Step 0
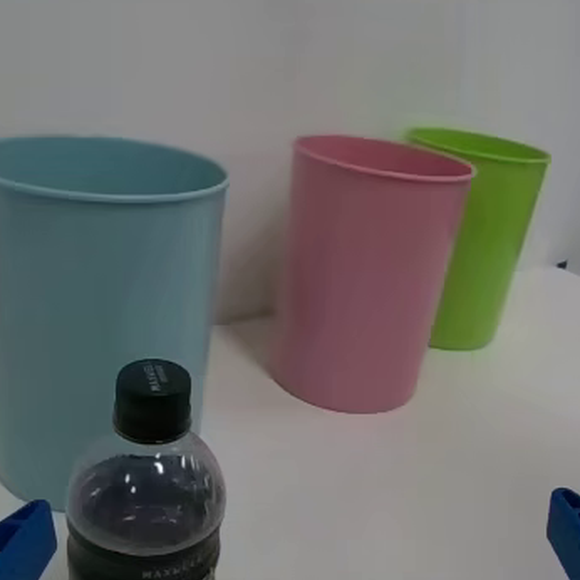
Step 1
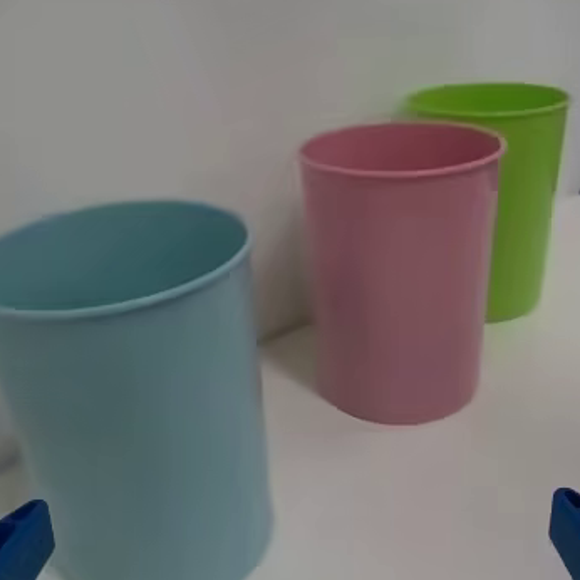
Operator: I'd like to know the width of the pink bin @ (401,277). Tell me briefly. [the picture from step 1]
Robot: Around 14.3 cm, I'd say.
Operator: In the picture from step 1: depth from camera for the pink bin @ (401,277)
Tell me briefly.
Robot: I'd estimate 49.6 cm.
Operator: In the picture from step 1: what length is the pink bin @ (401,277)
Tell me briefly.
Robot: around 26.8 cm
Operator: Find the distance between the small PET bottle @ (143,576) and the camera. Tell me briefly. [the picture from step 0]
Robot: That's 26.7 cm.
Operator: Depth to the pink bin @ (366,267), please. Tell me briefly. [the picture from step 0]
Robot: 54.1 cm from the camera.
